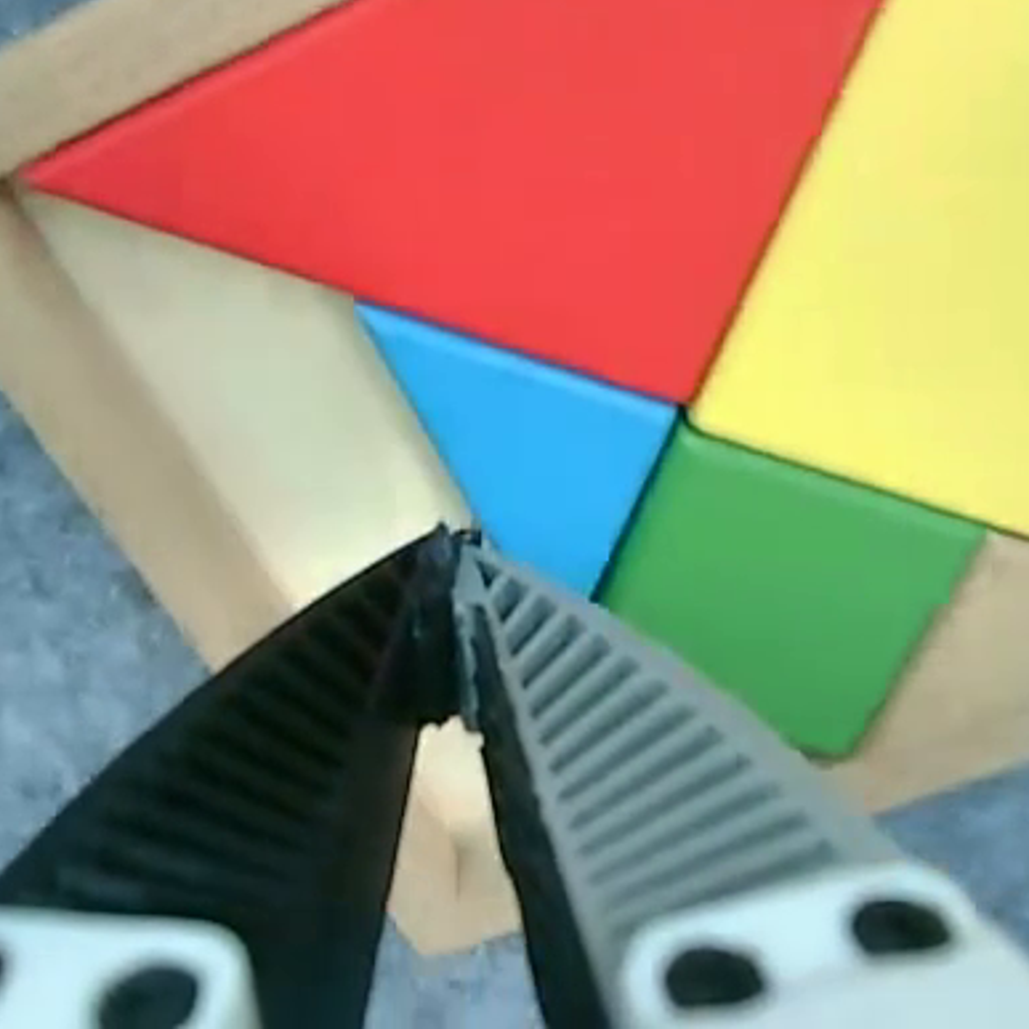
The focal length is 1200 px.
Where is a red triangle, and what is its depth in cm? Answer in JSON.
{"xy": [578, 152], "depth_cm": 11.0}
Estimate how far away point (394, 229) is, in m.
0.11
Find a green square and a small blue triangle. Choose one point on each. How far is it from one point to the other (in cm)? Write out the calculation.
Green square: pixel (791, 583), depth ≈ 13.0 cm
Small blue triangle: pixel (525, 450), depth ≈ 12.4 cm
Gap in the image plane ≈ 3.2 cm
Depth gap = 13.0 - 12.4 = 0.6 cm
Straight-line distance = sqrt(gap in the image plane^2 + depth gap^2) = sqrt(3.2^2 + 0.6^2) = 3.3 cm
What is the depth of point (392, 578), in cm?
11.8
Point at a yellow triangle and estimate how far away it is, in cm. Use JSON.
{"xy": [1003, 339], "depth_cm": 11.6}
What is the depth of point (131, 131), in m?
0.11
